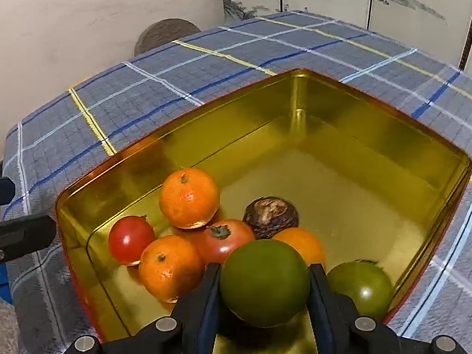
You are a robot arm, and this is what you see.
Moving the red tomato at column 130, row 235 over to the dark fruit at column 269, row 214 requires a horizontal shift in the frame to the right.
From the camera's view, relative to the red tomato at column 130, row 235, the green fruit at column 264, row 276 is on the right.
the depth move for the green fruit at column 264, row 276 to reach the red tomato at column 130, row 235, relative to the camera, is farther
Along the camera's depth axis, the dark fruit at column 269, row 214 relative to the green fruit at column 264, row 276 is farther.
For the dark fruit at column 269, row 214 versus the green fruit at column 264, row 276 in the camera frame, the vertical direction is up.
